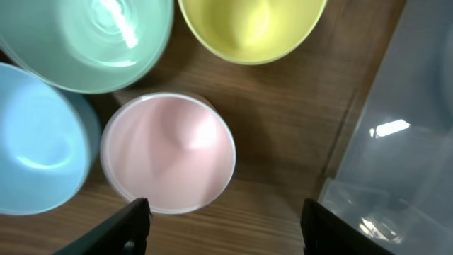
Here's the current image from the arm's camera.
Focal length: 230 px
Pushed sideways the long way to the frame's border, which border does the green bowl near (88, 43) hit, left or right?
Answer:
right
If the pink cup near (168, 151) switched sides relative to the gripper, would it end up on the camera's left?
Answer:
no
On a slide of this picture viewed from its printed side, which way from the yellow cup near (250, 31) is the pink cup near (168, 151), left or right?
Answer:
left
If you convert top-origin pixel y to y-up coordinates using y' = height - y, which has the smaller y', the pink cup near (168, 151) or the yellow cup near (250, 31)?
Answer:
the pink cup
